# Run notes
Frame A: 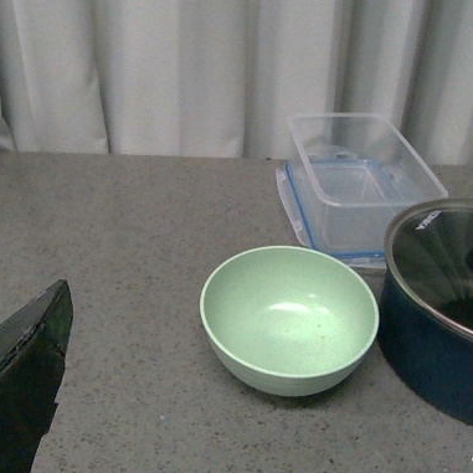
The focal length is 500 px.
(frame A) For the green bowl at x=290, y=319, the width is 13.8cm.
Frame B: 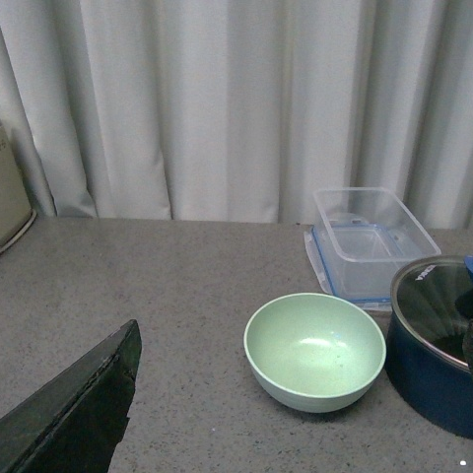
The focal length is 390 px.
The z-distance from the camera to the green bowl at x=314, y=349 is 44.0cm.
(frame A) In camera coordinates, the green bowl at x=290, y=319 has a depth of 44.0cm.
